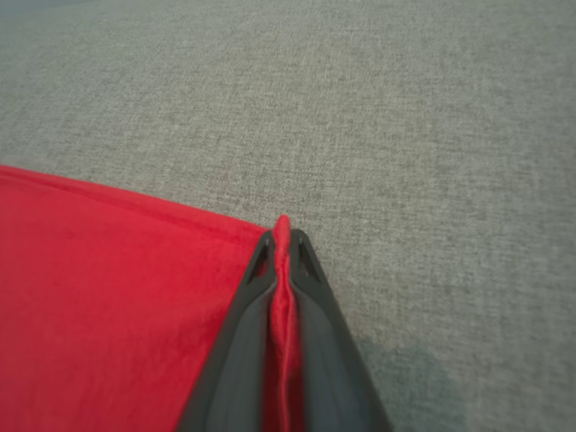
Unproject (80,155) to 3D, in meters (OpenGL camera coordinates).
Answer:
(-0.088, 0.026, -0.119)

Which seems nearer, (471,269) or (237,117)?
(471,269)

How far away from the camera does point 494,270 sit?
0.084 metres

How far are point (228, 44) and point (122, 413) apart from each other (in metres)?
0.157

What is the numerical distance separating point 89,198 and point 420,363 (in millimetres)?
122

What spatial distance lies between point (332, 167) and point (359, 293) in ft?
0.142

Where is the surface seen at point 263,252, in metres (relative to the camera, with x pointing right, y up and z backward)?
(-0.007, -0.011, -0.086)

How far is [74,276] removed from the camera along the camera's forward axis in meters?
0.094

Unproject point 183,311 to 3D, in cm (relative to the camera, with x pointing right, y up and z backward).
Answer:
(-3.0, -2.8, -8.5)

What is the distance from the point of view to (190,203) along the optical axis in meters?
0.103

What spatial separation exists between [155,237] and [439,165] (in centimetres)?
9.8

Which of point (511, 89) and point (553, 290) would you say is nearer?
point (553, 290)

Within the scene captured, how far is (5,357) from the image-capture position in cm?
8.4

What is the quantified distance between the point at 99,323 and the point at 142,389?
0.96 inches

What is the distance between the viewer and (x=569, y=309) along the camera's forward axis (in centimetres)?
7.8

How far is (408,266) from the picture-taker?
0.086m

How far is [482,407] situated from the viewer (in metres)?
0.071

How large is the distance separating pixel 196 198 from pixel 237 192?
0.015 meters

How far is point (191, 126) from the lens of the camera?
0.120m

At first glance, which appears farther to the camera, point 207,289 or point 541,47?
point 541,47

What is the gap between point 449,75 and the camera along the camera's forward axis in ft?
0.391
